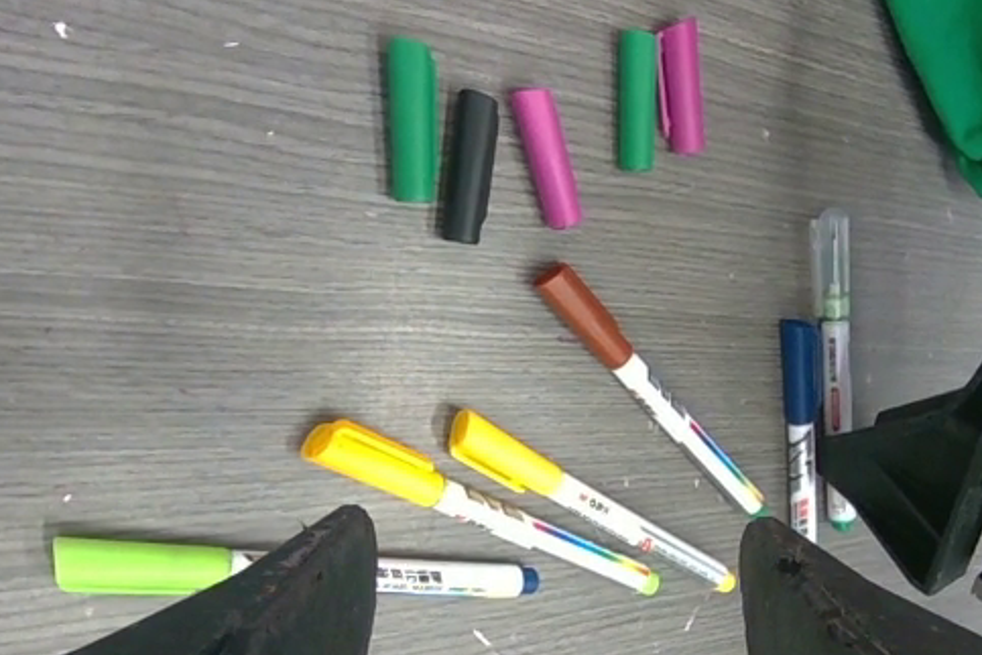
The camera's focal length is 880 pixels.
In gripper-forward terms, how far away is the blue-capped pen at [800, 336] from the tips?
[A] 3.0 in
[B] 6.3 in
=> B
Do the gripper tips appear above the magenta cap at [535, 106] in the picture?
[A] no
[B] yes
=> A
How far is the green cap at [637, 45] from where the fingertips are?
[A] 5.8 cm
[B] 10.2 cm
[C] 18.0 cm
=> C
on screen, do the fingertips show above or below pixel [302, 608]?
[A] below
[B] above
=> B
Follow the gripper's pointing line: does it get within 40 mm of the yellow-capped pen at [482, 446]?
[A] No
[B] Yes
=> A
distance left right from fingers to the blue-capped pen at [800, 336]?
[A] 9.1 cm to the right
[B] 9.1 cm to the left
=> A
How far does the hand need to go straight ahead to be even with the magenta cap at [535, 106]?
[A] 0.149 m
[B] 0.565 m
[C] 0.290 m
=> A
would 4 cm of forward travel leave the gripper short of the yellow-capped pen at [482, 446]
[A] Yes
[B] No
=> A
